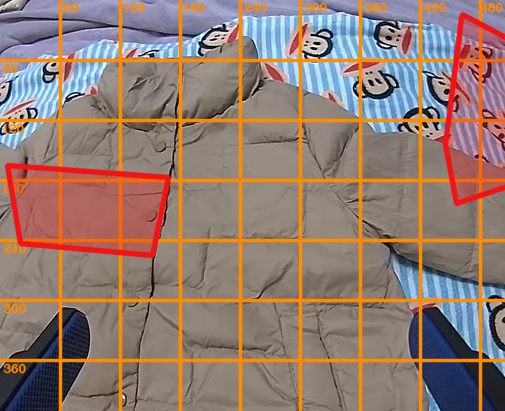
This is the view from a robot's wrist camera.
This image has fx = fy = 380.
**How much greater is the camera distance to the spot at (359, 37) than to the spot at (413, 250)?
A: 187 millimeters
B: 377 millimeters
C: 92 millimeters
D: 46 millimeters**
A: 187 millimeters

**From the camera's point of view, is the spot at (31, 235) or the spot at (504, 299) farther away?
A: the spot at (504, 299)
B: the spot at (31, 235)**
B: the spot at (31, 235)

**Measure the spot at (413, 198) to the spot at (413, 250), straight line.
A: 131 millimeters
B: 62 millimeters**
B: 62 millimeters

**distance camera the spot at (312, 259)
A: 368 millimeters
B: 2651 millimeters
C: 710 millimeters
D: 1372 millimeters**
A: 368 millimeters

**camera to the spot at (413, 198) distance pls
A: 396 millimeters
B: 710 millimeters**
A: 396 millimeters

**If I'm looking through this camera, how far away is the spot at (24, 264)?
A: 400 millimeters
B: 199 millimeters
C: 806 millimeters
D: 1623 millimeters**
A: 400 millimeters

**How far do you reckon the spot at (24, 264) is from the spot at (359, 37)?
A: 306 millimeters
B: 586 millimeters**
B: 586 millimeters

